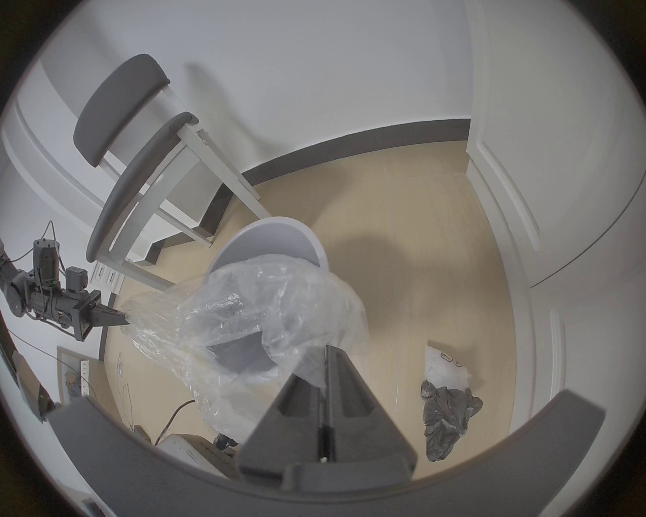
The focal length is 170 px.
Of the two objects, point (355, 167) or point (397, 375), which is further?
point (355, 167)

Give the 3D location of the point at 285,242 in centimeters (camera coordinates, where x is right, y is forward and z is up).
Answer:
(-6.3, 28.7, 2.7)

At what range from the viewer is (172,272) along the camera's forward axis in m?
0.82

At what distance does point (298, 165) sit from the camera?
0.71 metres

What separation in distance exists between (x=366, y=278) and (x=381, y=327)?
0.12 meters

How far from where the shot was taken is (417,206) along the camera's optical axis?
440mm

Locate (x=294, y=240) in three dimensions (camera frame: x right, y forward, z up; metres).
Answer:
(-0.043, 0.263, 0.029)

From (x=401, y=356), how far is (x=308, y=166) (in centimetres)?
76.8

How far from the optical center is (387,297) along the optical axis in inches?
14.64

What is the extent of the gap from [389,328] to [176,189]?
0.93 metres

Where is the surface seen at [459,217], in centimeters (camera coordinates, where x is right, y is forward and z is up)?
(35.7, 37.9, 10.8)

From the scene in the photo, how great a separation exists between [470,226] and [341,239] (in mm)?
350

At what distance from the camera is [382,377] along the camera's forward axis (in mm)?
304

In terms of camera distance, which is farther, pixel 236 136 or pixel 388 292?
pixel 236 136

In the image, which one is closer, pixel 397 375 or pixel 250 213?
pixel 397 375

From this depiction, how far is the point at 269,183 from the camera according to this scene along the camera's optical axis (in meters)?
0.78

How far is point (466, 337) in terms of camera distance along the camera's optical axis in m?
0.27

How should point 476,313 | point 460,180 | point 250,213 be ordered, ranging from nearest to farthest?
point 476,313 → point 460,180 → point 250,213

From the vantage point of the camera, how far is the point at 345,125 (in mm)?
541

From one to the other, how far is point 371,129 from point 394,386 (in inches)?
30.45

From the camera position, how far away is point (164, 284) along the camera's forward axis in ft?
1.19

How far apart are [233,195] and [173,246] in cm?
59.5

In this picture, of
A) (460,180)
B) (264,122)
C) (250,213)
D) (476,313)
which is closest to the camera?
(476,313)
